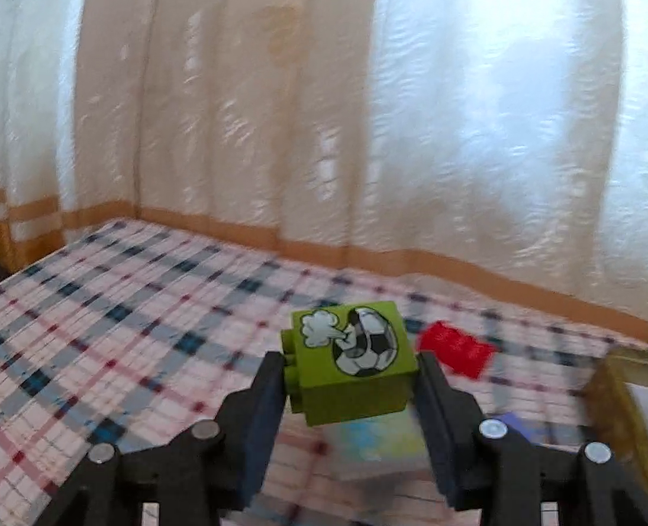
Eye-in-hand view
Measured from the camera, the closer of the point at column 212, row 374 and the point at column 112, row 49 is the point at column 212, row 374.
The distance between the lens and the point at column 526, row 79 is 11.5 inches.
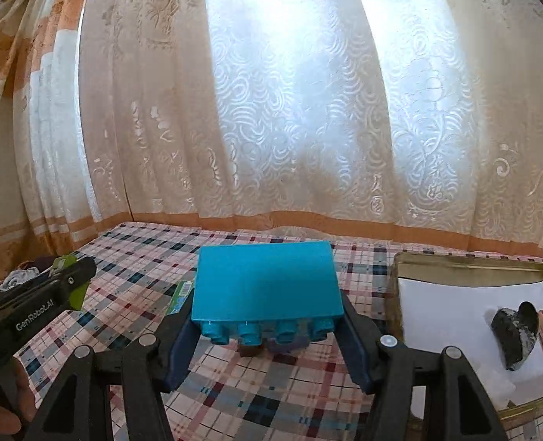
Measured from the camera, the closer of the point at column 297, row 73 and the point at column 113, row 371 is the point at column 113, row 371.
The distance between the lens and the point at column 228, row 310 is 3.5 inches.
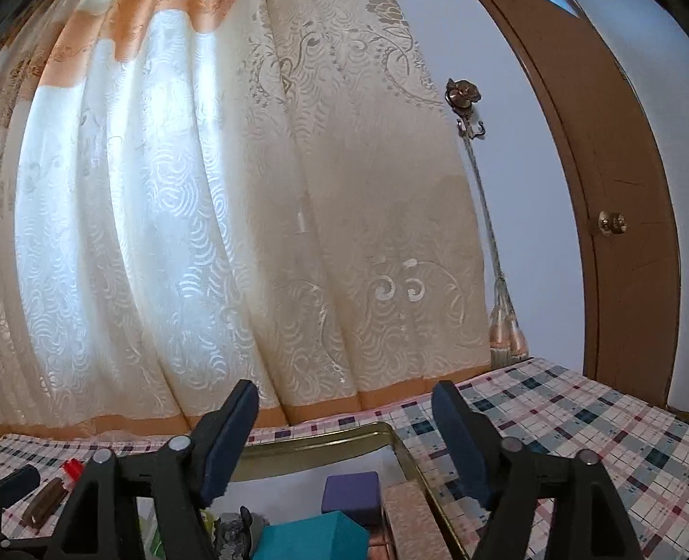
Measured from the camera, the closer of the point at column 523, row 102 and the point at column 320, row 57 is the point at column 320, row 57.
The distance between the lens and the point at column 357, row 129 is 12.6 inches.
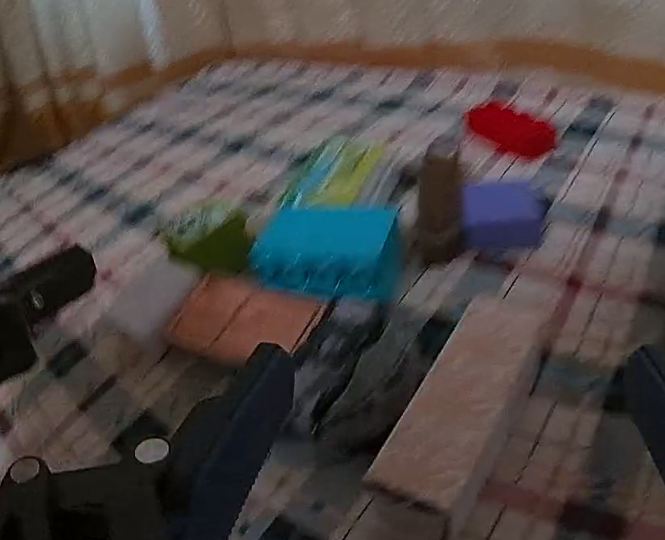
Measured from the camera, the closer of the point at column 424, row 520 and the point at column 621, row 395 is the point at column 424, row 520.
The distance between the lens and the point at column 536, row 279 is 8.6 inches.
